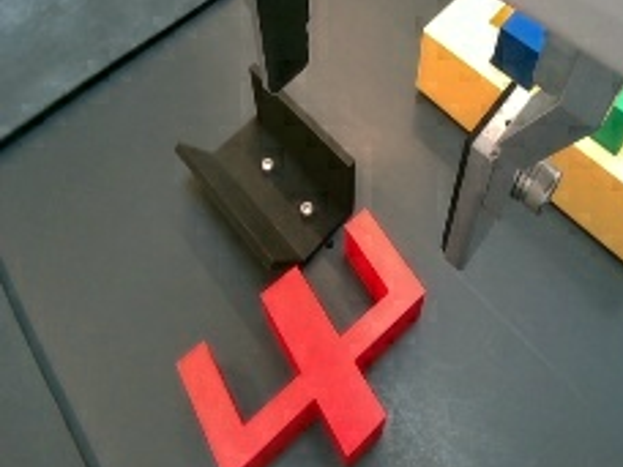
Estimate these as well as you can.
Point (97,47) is 0.021 m above the tabletop.
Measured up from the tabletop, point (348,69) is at 0.000 m.
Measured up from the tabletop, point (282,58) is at 0.180 m.
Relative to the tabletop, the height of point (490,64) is 0.053 m.
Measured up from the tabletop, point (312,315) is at 0.030 m.
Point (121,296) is 0.000 m above the tabletop.
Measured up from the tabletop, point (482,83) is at 0.047 m.
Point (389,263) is 0.030 m above the tabletop.
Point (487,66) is 0.053 m above the tabletop.
